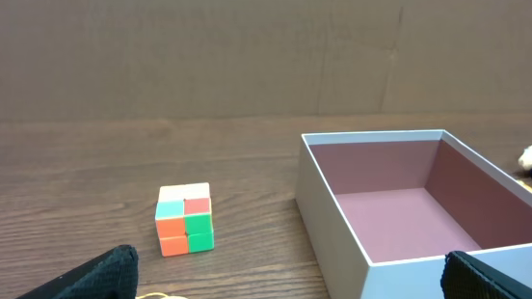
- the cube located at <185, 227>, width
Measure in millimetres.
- 49 mm.
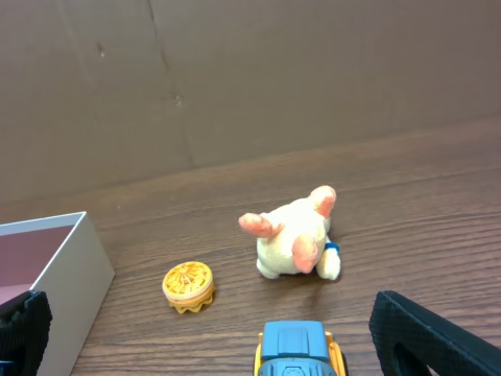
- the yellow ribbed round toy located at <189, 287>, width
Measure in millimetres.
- 47 mm.
